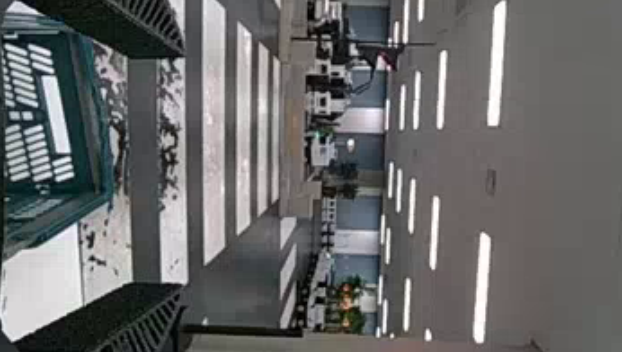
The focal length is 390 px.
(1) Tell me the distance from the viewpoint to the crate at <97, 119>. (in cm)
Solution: 43.9 cm
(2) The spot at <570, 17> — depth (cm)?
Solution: 261.7 cm
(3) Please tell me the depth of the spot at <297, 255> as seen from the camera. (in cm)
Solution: 899.9 cm
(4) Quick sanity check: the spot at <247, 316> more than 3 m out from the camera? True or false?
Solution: True
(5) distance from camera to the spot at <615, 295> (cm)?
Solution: 208.1 cm
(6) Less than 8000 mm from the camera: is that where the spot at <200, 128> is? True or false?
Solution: True
